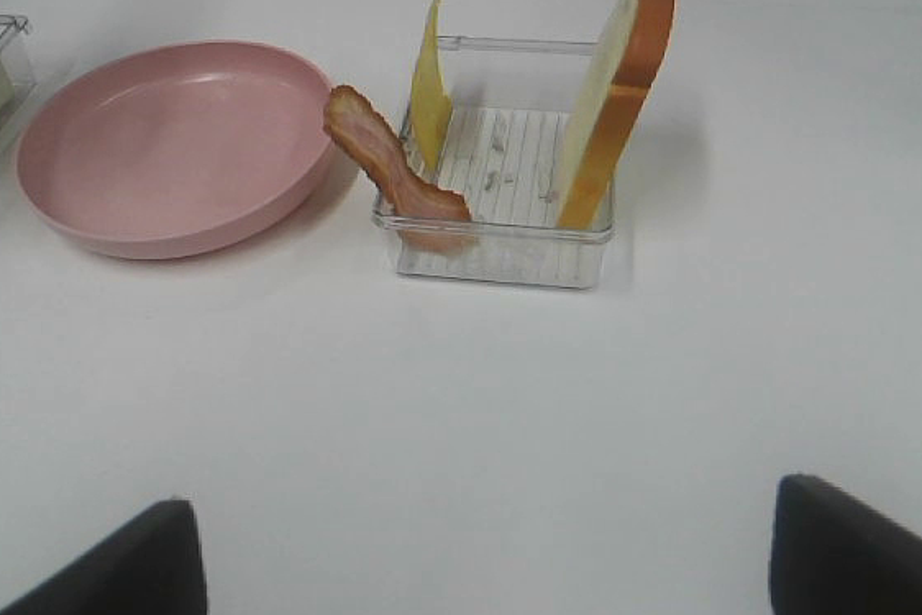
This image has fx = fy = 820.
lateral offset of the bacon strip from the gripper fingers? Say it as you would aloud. Left five centimetres
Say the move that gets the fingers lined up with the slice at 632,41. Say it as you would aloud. Right eight centimetres and up six centimetres
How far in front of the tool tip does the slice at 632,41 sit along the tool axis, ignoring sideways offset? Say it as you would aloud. Thirty-two centimetres
